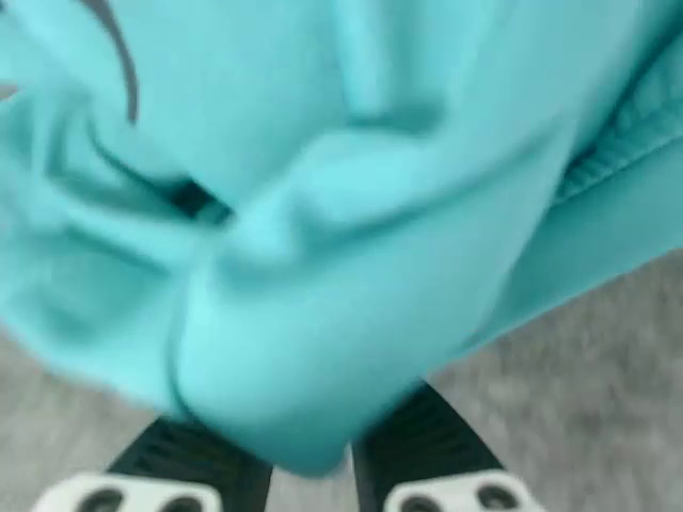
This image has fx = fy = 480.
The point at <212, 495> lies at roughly 0.073 m from the camera.
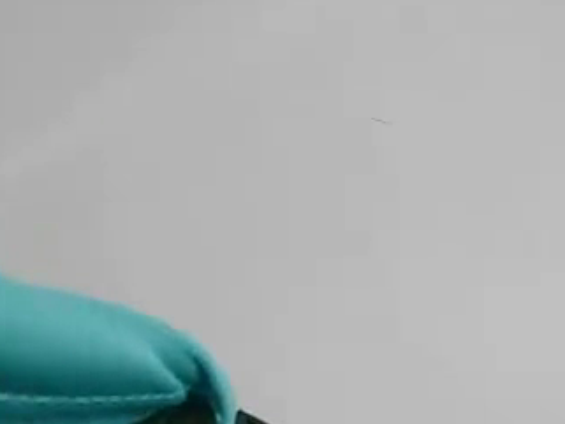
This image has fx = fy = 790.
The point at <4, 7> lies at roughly 0.388 m from the camera.
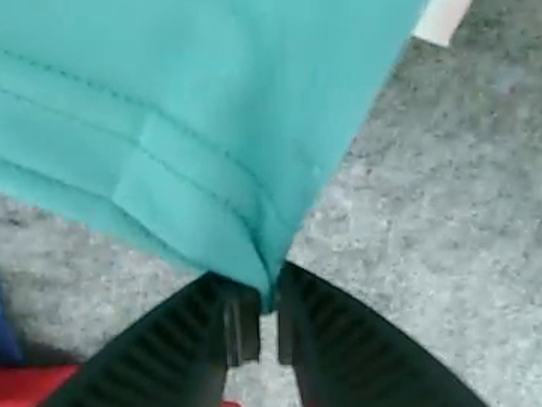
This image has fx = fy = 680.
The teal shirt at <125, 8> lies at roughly 0.121 m from the camera.
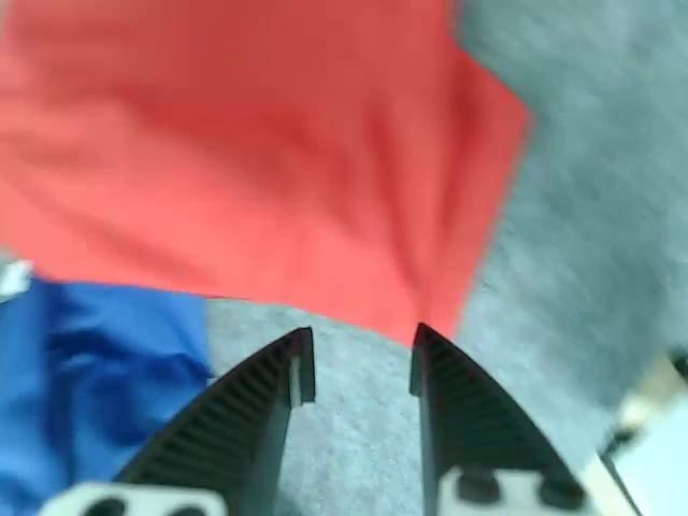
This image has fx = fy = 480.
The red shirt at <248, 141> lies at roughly 0.185 m from the camera.
